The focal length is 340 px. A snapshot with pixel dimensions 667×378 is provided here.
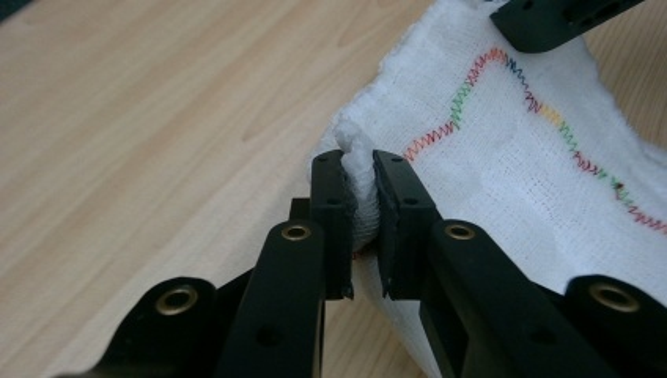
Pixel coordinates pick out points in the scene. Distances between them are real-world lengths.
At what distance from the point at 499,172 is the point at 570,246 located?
3.6 cm

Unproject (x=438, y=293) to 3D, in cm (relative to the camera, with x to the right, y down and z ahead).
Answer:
(2.2, 2.2, 7.2)

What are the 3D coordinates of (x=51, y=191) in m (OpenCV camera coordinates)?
(-0.137, 0.001, 0.164)

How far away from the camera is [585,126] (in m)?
0.128

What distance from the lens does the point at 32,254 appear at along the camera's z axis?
15.1 cm

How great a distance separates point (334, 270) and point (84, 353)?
121 millimetres

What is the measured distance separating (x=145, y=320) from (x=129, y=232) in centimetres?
11.7

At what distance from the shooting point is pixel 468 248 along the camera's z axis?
0.066 metres

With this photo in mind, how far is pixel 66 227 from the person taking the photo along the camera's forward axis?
15.6 centimetres

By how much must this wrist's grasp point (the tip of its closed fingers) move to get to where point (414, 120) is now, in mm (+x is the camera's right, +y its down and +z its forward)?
(17, -25, 3)

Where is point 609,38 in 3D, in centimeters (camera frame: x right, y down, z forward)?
(15.1, -8.2, 18.5)

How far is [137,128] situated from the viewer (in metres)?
0.176

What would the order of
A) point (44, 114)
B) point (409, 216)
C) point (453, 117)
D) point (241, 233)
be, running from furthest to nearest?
point (44, 114)
point (241, 233)
point (453, 117)
point (409, 216)

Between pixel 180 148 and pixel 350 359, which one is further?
pixel 180 148

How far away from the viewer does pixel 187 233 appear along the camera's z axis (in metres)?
0.152

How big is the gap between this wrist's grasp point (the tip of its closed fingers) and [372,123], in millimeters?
23

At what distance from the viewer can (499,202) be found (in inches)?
4.71

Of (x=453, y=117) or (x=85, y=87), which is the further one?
(x=85, y=87)

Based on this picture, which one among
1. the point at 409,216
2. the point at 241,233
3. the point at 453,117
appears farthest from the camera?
the point at 241,233

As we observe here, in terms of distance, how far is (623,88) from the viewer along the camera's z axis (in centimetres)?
17.2

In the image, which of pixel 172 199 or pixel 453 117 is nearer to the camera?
pixel 453 117

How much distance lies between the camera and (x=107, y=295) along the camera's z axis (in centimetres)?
14.3

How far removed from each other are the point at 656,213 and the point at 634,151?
2.7 centimetres

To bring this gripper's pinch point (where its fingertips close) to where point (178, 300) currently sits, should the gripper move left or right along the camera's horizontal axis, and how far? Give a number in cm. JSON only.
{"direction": "left", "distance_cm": 3.7}

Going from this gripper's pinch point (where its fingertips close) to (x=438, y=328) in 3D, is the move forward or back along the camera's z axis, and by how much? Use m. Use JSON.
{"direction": "back", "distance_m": 0.043}

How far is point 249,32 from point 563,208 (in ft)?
0.599

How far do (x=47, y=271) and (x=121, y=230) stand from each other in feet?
0.111
